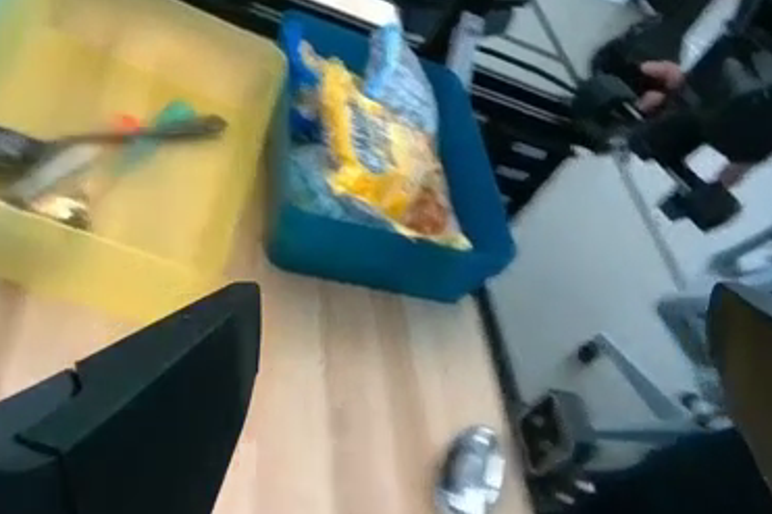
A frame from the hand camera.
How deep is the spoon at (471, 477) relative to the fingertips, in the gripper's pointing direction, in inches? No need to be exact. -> 9
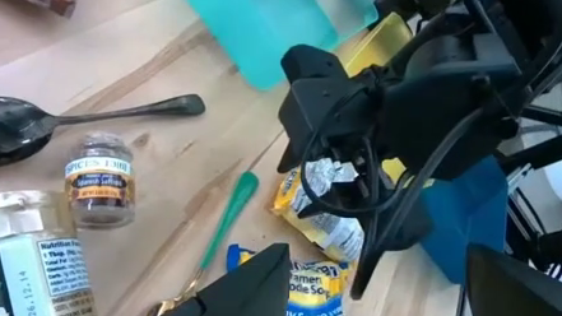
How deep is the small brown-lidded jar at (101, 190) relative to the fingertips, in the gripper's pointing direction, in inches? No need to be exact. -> 6
